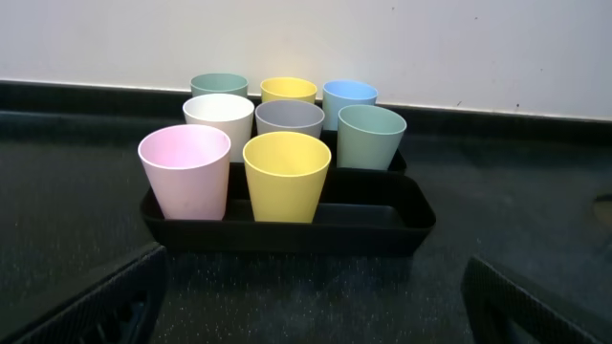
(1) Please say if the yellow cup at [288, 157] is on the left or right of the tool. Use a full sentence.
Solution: To bring the tool in line with the yellow cup at [288, 157], nudge it left.
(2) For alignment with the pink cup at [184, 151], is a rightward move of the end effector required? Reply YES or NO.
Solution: NO
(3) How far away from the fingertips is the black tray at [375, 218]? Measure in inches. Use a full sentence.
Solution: The gap between the jaw tips and the black tray at [375, 218] is about 9.8 inches.
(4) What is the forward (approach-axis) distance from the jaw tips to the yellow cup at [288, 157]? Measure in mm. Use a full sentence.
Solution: The axial distance from the jaws to the yellow cup at [288, 157] is 200 millimetres.
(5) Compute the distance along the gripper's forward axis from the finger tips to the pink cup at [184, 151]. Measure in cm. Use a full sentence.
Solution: The pink cup at [184, 151] lies ahead of the gripper tips, along the gripper axis, by 18.7 centimetres.
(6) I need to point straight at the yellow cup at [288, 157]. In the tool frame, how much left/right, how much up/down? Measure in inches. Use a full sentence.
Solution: To line the gripper up with the yellow cup at [288, 157] in its own frame, it should move 0.9 inches to the left and 1.8 inches down.
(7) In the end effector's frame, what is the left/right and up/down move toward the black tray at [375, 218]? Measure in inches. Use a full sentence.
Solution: To line the gripper up with the black tray at [375, 218] in its own frame, it should move 2.7 inches to the right and 4.6 inches down.
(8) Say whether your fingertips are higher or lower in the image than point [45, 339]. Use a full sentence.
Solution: The fingertips are higher in the image.
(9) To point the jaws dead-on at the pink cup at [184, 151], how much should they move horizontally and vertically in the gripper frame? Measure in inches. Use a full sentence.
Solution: The in-plane displacement from the gripper axis to the pink cup at [184, 151] amounts to 4.7 inches to the left and 1.4 inches down.
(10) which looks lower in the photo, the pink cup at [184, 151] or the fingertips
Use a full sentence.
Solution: In the photo, the fingertips appear lower than the pink cup at [184, 151].
